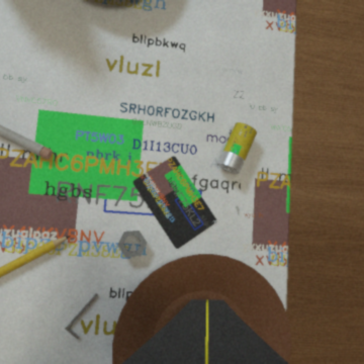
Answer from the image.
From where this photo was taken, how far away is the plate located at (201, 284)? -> 42.6 cm
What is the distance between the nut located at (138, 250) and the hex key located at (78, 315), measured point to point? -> 8.6 cm
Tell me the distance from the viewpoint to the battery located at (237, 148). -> 42.9 cm
